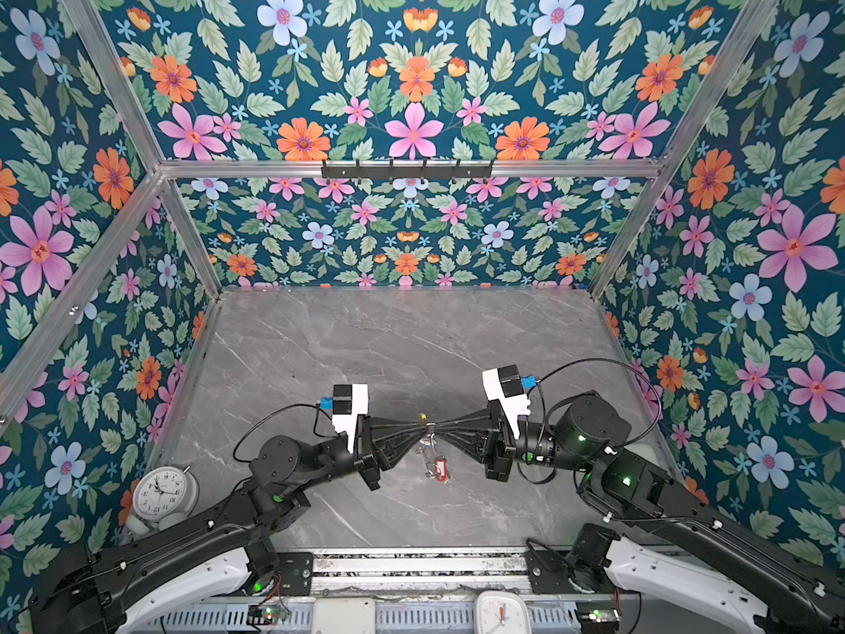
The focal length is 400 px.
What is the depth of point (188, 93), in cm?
83.0
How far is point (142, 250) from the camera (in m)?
0.930
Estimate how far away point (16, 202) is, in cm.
61.5
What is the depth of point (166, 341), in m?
1.025
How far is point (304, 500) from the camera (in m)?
0.576
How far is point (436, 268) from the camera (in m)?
1.219
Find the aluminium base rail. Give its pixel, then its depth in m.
(343, 573), 0.769 m
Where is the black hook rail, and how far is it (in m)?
(425, 171), 0.933 m
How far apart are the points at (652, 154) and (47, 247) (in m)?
1.255
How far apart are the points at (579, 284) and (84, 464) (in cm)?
135.1
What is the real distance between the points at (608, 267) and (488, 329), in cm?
40.8
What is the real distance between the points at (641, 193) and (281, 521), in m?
1.099
